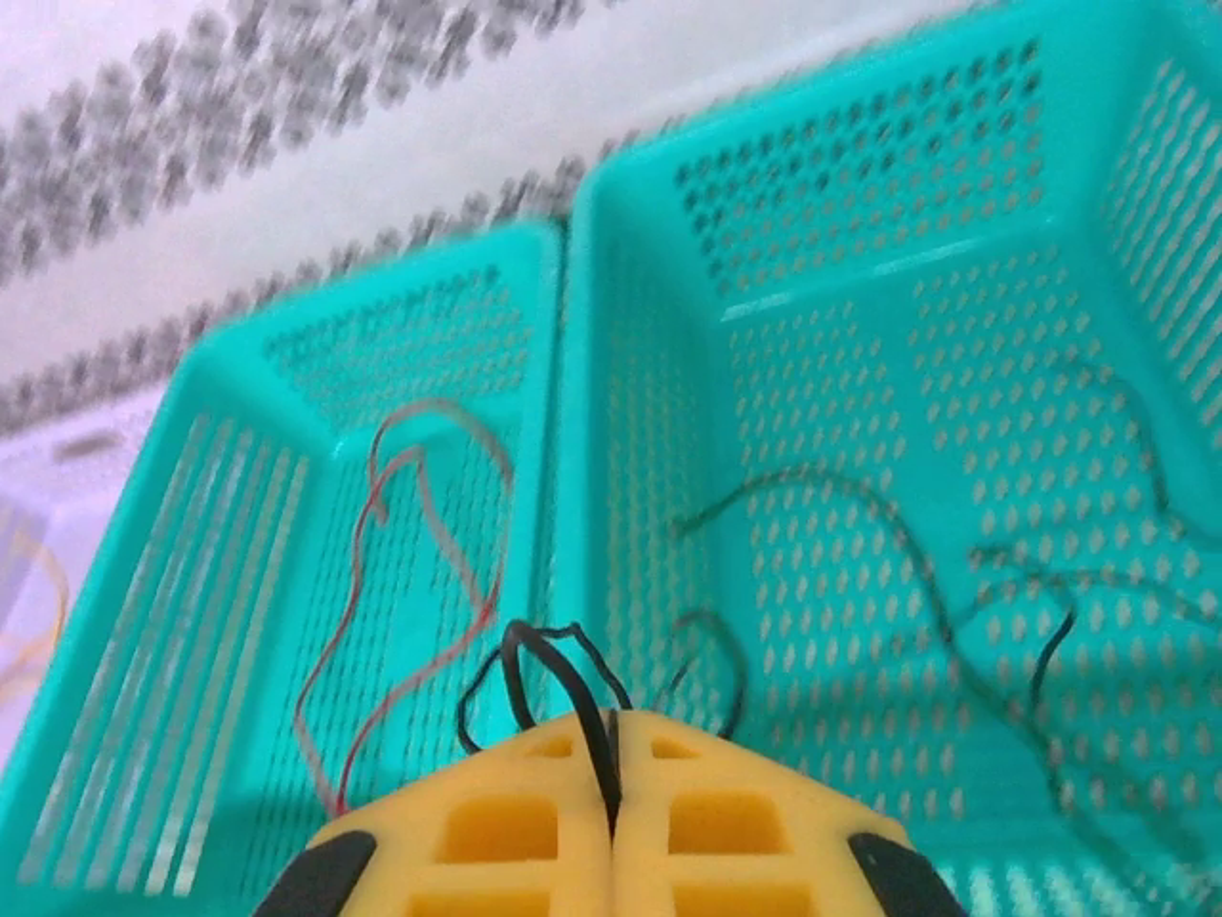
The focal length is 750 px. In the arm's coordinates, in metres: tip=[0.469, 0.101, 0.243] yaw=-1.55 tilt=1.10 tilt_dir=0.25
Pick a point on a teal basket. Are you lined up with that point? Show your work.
Teal basket: pixel (923, 272)
Going straight down, the gripper lands at: (877, 896)
Error right in the picture ≈ 0.081 m
Error up in the picture ≈ 0.277 m
Picture right, in the arm's axes = (cos(yaw), sin(yaw)) = (cos(-1.55), sin(-1.55)) = (0.021, -1.000)
Picture up, in the arm's axes = (-sin(yaw), cos(yaw)) = (1.000, 0.021)
Move = error right * picture right + error up * picture up = 0.081 * (0.021, -1.000) + 0.277 * (1.000, 0.021) = (0.279, -0.075) m
New position = tip + move = (0.469, 0.101) + (0.279, -0.075) = (0.748, 0.026) m
Length of the move = sqrt(0.279^2 + (-0.075)^2) = 0.289 m
Lined up (within 0.02 m)? 0.289 >= 0.02, so no
